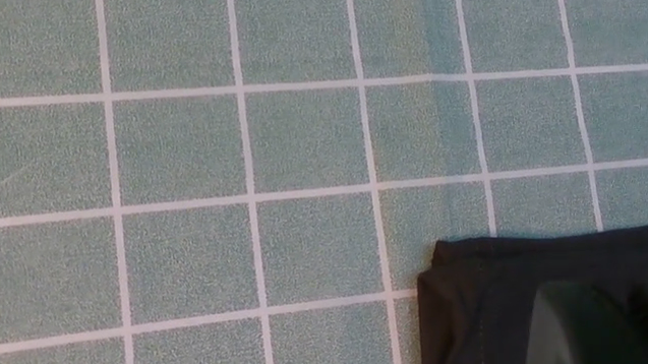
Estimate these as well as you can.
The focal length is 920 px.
1. Ranking the spot at pixel (x=331, y=266) and the spot at pixel (x=607, y=50) by distance from the camera, which comes out farther?
The spot at pixel (x=607, y=50) is the more distant one.
2. What is the distance between the camera and the spot at pixel (x=110, y=230)?
Its depth is about 12 inches.
3. What is the distance between the camera and the spot at pixel (x=448, y=124)?
It's 14 inches away.
4. What is the distance between the camera and the spot at pixel (x=263, y=153)?
Somewhere near 13 inches.
5. Tell me how far it is between the spot at pixel (x=110, y=230) and the spot at pixel (x=336, y=91).
Looks like 4 inches.
